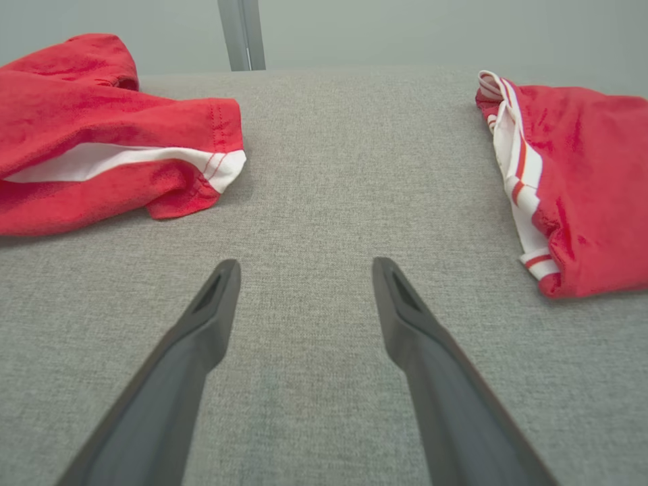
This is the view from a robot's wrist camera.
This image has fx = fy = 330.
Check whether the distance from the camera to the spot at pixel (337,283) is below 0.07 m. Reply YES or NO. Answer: NO
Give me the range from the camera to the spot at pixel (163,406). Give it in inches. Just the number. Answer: 2.4
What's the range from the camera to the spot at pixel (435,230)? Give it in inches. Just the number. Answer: 7.2
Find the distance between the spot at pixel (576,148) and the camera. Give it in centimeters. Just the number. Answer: 20.5
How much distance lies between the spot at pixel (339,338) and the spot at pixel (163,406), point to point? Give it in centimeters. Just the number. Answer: 9.1
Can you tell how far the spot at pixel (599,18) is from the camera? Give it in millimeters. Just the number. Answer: 536
